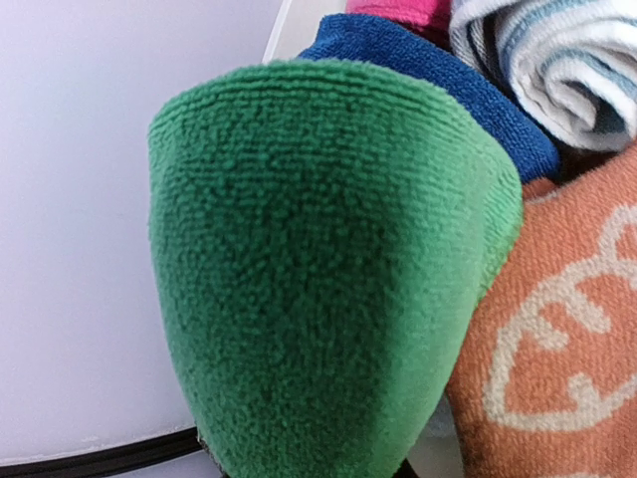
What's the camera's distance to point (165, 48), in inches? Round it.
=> 10
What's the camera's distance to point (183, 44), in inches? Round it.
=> 10
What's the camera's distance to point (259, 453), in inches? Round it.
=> 2
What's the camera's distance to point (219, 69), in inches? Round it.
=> 11
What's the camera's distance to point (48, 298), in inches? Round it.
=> 10
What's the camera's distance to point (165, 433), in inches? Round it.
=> 17
